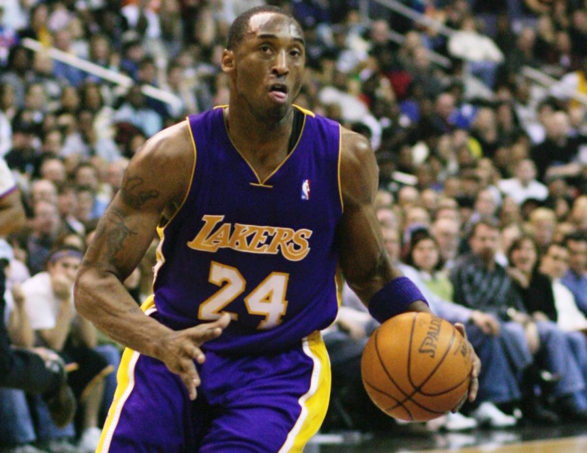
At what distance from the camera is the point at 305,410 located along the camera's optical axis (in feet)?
21.3

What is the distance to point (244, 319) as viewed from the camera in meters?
6.52

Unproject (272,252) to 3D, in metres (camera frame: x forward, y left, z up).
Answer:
(6.49, 0.06, -0.08)

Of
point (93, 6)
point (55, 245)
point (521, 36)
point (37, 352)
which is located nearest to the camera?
point (37, 352)

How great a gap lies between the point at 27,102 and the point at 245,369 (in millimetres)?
13426

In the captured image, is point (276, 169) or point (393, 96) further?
point (393, 96)

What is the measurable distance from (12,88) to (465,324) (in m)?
6.01

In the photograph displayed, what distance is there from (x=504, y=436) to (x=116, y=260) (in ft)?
27.1

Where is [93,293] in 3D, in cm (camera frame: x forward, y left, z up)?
(622, 59, -20)

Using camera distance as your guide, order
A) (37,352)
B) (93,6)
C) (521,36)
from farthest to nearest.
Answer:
(521,36) > (93,6) > (37,352)

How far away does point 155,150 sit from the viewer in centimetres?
635

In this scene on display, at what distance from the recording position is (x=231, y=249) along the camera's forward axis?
6.46 metres

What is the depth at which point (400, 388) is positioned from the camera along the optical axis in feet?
22.3

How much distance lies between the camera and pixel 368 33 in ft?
102

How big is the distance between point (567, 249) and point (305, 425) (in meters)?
12.4

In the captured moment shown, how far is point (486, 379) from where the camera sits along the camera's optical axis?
603 inches

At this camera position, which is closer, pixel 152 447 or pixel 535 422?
pixel 152 447

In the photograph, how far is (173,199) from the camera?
6406mm

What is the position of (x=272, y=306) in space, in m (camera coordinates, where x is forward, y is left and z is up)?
(6.54, 0.07, -0.25)

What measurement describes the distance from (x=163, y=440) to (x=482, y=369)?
945 cm

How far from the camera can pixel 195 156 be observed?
21.2ft

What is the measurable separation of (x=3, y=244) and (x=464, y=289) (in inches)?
159

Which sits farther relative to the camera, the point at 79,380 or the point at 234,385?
the point at 79,380
